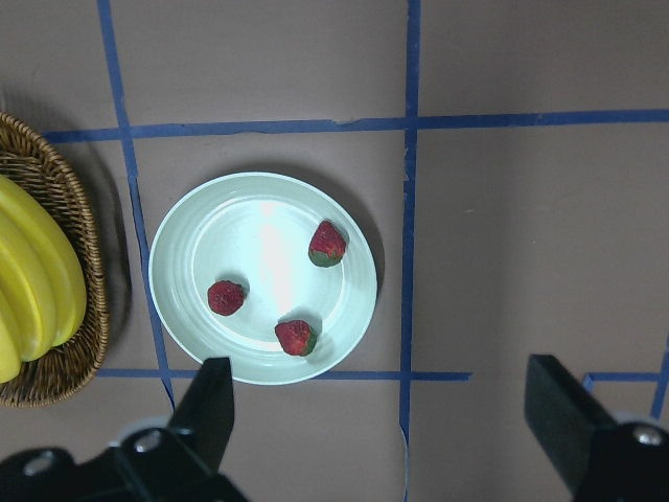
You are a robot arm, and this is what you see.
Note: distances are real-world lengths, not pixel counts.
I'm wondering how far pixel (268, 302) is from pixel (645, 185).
roughly 33.1 cm

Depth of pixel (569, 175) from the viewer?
Close to 39.4 cm.

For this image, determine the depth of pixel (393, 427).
Its depth is about 48.8 cm.

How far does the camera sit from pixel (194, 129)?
It's 40.3 cm away.

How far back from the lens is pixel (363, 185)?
It's 40.9 cm away.

